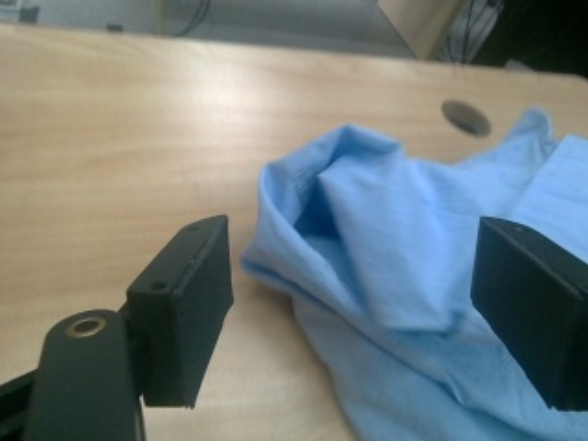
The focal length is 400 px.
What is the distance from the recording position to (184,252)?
82 mm

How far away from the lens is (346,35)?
1362mm

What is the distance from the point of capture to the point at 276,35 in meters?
1.25

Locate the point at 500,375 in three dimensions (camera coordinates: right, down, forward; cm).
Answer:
(9.8, 7.4, 18.2)

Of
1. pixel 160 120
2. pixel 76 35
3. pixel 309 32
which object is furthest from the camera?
pixel 309 32

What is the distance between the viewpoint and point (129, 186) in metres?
0.22

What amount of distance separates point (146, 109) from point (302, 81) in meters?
0.12

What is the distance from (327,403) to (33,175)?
18.2 centimetres

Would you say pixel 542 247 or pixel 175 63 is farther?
pixel 175 63

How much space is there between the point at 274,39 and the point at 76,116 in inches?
43.91

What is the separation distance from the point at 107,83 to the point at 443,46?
1329 mm

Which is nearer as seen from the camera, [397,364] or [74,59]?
[397,364]

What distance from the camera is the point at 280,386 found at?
0.569ft

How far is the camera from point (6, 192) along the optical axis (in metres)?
0.20

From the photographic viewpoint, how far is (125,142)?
0.24 m

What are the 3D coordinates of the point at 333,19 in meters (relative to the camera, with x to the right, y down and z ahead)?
(0.143, -0.717, 1.411)

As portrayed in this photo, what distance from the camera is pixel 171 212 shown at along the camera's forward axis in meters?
0.21

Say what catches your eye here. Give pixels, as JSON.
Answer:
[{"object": "blue cloth", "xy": [370, 239]}]
